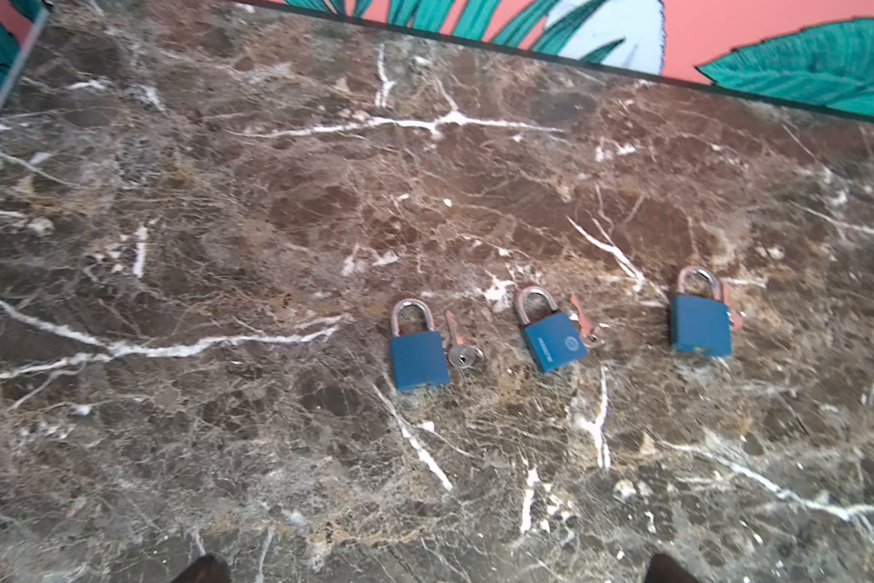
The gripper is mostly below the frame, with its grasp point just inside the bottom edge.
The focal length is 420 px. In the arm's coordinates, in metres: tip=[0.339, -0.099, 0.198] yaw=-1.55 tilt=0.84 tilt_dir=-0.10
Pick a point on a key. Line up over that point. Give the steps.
Key: at (459, 347)
Where the gripper would land: (389, 536)
Offset right in the picture ≈ 0.047 m
Offset up in the picture ≈ 0.119 m
Picture right, in the arm's axes = (cos(yaw), sin(yaw)) = (cos(-1.55), sin(-1.55)) = (0.021, -1.000)
Picture up, in the arm's axes = (-sin(yaw), cos(yaw)) = (1.000, 0.021)
Move = offset right × picture right + offset up × picture up = 0.047 × (0.021, -1.000) + 0.119 × (1.000, 0.021) = (0.120, -0.045) m
New position = tip + move = (0.339, -0.099) + (0.120, -0.045) = (0.459, -0.144) m
Length of the move = √(0.120² + (-0.045)²) = 0.128 m
Lined up to begin with (within 0.02 m)? 0.128 ≥ 0.02, so no
